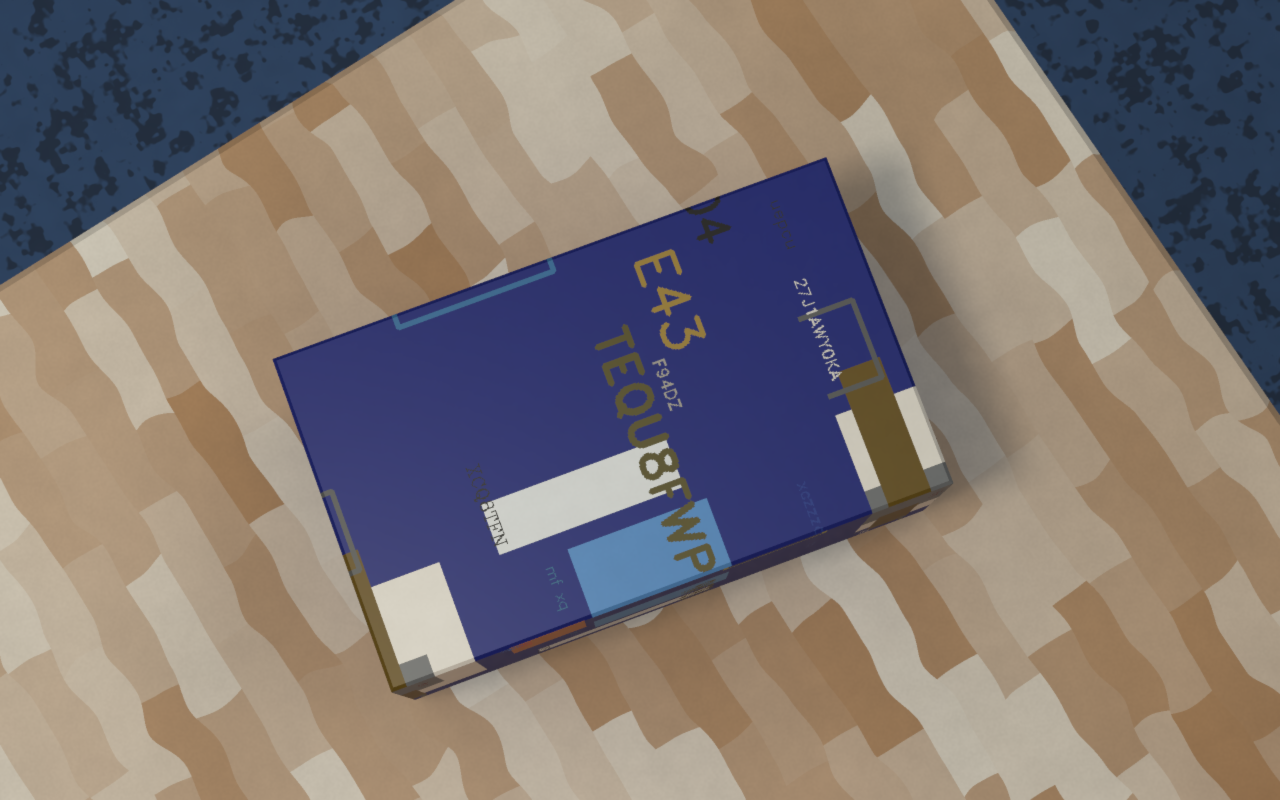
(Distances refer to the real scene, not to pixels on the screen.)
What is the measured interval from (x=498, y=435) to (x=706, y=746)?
10.1cm

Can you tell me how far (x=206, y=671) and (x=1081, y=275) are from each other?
0.227 meters

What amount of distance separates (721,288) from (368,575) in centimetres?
9.7

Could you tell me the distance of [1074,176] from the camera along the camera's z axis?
640 millimetres

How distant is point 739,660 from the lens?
62.4cm

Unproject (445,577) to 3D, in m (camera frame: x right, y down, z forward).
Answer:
(-0.041, 0.038, 0.564)

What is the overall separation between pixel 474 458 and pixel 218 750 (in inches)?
4.24

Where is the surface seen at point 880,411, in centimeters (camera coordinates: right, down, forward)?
(5.1, 0.2, 56.9)

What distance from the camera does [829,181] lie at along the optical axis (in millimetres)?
576

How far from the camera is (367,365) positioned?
0.570 meters

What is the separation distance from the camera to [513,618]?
0.563m

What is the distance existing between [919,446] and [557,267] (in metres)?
0.086

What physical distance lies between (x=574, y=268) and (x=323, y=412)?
6.2 cm

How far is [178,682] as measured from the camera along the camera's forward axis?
623mm

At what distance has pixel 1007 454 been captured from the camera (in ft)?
2.070

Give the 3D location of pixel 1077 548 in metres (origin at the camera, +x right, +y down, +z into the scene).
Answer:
(0.103, 0.035, 0.628)

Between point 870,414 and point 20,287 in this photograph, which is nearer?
point 870,414

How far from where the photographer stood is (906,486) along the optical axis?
567 millimetres

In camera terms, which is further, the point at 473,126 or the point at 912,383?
the point at 473,126

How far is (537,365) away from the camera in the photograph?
57.0 cm
